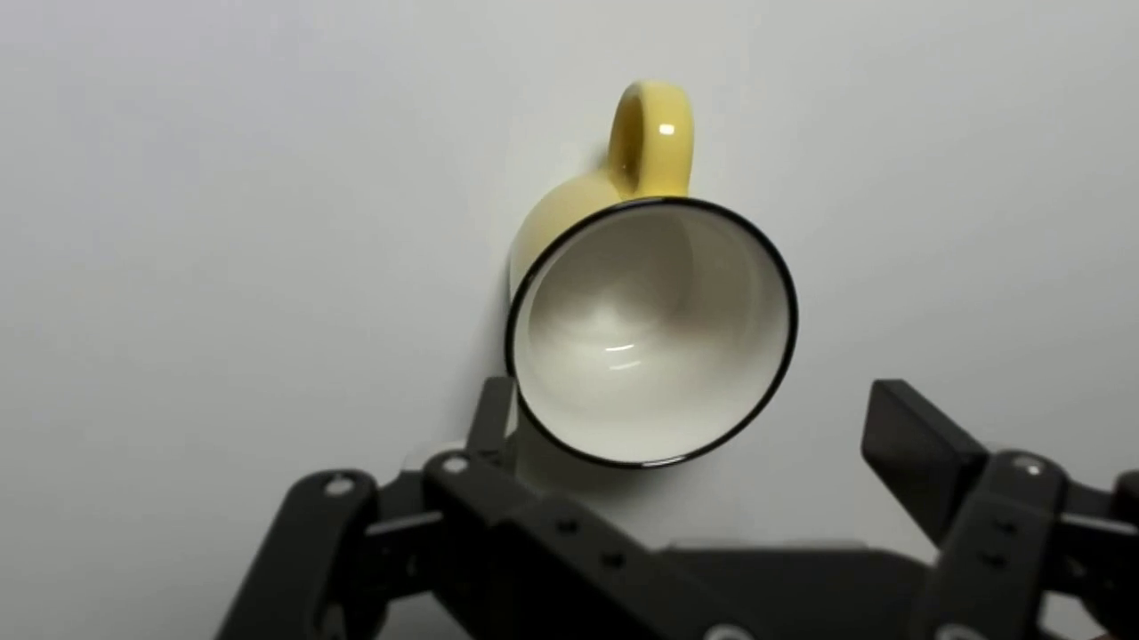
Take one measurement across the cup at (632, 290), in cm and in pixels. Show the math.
True size ~ 8.6 cm
Edge pixels: (506, 365), (748, 222)
Size in pixels = sqrt((748 - 506)**2 + (365 - 222)**2) = 281 px
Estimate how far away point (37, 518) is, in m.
0.299
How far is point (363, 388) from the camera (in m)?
0.295
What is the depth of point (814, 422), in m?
0.337
